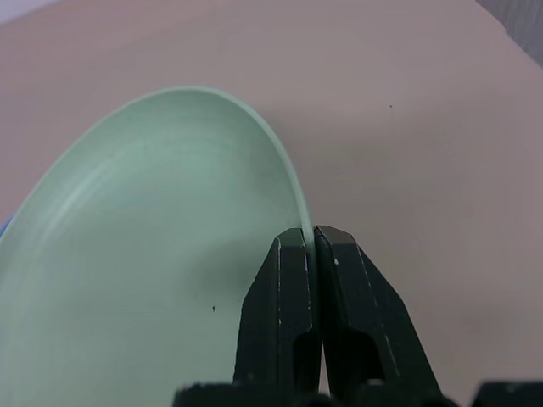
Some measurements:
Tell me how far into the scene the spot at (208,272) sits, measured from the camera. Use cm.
Measured from the camera, the spot at (208,272) is 13 centimetres away.
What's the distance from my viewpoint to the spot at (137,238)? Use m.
The spot at (137,238) appears at a camera distance of 0.16 metres.
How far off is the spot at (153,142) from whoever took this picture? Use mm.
The spot at (153,142) sits 171 millimetres from the camera.
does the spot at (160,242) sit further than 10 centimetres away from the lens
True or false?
true
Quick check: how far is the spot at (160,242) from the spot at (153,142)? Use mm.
The straight-line distance between the spot at (160,242) and the spot at (153,142) is 54 millimetres.
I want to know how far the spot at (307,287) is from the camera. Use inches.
From the lens, the spot at (307,287) is about 3 inches away.
